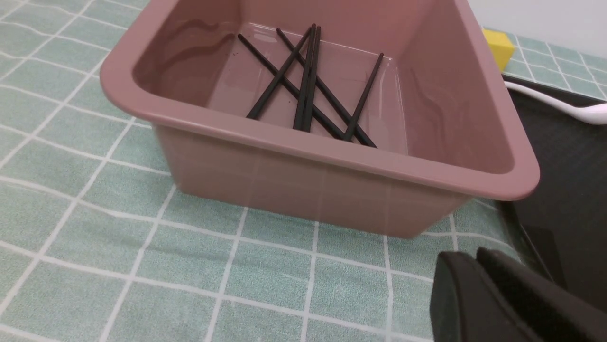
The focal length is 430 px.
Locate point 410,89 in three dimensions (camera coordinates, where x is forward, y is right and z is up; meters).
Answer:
(0.392, 0.096, 0.079)

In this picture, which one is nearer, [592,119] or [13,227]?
[13,227]

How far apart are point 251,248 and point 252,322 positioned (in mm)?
45

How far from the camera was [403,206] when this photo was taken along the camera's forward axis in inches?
9.70

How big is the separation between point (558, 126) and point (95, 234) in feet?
1.406

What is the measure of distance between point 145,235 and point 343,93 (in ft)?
0.725

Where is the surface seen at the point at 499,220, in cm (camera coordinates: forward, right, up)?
(31.9, 14.4, -3.3)

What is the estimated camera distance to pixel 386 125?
1.217ft

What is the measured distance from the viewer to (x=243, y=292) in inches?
9.21

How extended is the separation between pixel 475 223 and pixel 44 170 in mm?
288

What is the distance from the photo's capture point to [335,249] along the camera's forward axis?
0.268 meters

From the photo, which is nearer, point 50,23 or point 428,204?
point 428,204

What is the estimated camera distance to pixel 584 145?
0.421m

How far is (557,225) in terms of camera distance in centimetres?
32.9

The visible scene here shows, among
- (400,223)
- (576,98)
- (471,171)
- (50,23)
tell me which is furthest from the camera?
(576,98)

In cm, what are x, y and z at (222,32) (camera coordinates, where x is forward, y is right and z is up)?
(36.6, -7.1, 12.2)

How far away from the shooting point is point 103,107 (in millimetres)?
309

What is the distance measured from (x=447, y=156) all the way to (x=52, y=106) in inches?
10.83

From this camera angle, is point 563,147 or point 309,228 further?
point 563,147

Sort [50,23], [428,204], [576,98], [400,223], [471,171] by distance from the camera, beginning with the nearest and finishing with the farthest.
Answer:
[471,171]
[428,204]
[400,223]
[50,23]
[576,98]

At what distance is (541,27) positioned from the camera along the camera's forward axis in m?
0.582

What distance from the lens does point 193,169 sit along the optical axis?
239 millimetres
